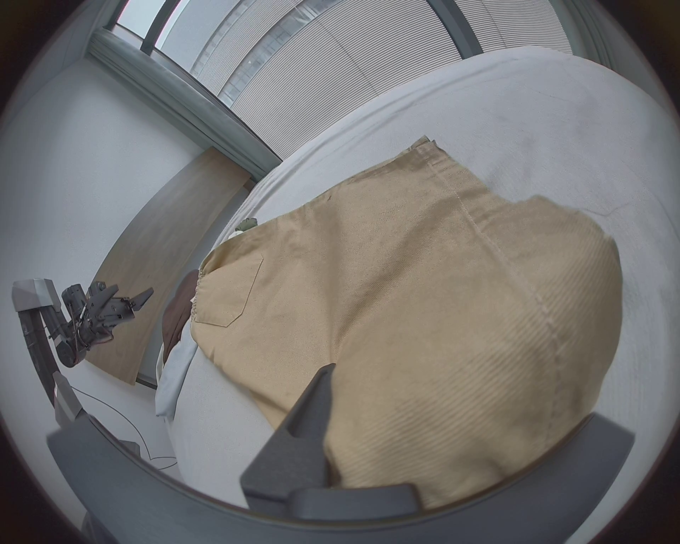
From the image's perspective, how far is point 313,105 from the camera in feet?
2.791

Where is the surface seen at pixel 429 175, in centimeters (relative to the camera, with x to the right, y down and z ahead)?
(8.5, -9.2, 15.1)

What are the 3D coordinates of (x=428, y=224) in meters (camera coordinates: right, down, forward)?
(0.065, -0.036, 0.125)

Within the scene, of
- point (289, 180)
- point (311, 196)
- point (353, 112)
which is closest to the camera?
point (311, 196)

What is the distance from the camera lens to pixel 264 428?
122 mm

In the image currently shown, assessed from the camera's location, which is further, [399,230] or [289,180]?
[289,180]

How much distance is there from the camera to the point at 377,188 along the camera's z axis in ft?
0.613

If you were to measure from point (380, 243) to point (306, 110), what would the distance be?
48.66 inches

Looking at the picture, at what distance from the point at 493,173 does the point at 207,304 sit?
1.277 ft

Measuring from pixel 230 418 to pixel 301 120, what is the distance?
53.88 inches

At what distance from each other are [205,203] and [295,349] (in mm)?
1215

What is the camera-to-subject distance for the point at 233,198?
1.116 meters

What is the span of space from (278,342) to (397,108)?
1.673 ft

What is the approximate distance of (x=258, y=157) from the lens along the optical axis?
3.565ft

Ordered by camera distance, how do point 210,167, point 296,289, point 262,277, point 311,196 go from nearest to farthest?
point 296,289 < point 262,277 < point 311,196 < point 210,167

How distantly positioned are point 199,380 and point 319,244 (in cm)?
32.1

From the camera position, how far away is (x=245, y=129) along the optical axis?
94.4cm

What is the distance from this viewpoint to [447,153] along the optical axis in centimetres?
15.1

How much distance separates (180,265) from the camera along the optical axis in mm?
779

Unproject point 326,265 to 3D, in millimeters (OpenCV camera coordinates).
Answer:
(-13, -8, 180)

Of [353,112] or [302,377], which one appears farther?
[353,112]

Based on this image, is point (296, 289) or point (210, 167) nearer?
point (296, 289)

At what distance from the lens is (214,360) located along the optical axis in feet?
0.649
